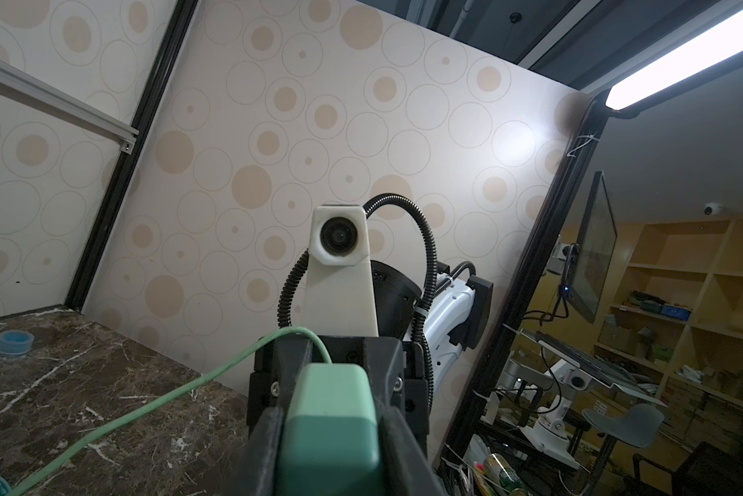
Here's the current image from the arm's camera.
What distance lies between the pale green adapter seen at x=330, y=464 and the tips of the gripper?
Approximately 0.02 metres.
